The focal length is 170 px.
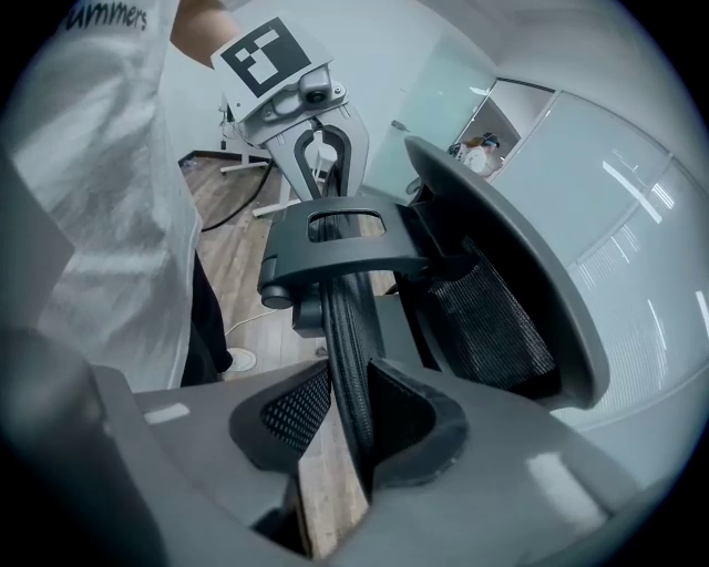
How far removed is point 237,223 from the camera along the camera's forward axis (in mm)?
1303

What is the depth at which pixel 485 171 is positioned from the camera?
1.44 meters

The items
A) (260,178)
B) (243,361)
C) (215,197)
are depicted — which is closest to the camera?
(243,361)

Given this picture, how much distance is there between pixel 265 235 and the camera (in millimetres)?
1353

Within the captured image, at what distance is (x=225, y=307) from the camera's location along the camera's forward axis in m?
0.92

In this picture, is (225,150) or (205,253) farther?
(225,150)

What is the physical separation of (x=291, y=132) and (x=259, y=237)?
1441mm

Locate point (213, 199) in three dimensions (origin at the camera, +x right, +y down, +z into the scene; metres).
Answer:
(-1.476, -0.851, 1.332)

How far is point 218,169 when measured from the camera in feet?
5.26

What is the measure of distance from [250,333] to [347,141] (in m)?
1.10

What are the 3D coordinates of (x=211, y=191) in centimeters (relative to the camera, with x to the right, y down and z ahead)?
(-159.4, -100.3, 137.8)

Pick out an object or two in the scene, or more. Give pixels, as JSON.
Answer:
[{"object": "black bracket", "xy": [331, 249]}]

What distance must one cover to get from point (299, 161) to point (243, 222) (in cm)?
159.5

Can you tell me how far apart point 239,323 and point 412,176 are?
2931mm

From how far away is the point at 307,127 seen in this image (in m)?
0.12

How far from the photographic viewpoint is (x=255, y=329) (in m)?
0.94

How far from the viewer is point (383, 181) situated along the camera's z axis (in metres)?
2.42
